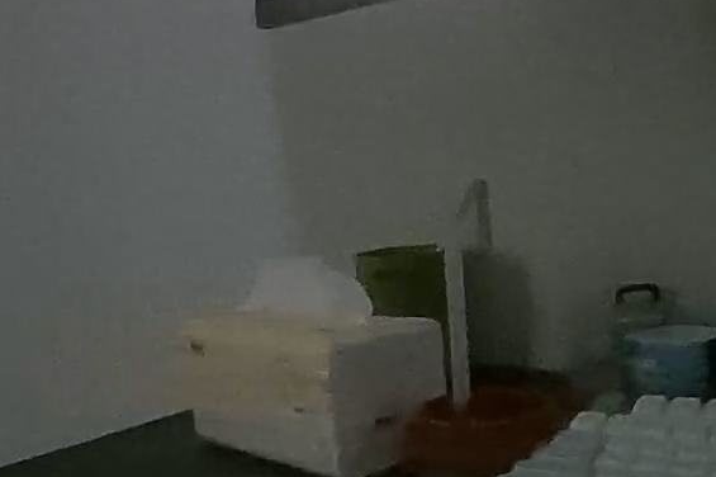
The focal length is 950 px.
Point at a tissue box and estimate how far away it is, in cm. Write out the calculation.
Position in the image: (302, 392)
Edge pixels: (309, 471), (316, 321)
Size in the image = sqrt((316 - 309)^2 + (471 - 321)^2) = 150 px
Real size ≈ 8.2 cm
Depth = focal length * real size / size in the image = 950 * 8.2 / 150 = 51.9 cm
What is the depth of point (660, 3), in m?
0.625
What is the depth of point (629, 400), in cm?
49.1
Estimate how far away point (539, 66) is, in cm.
69.3
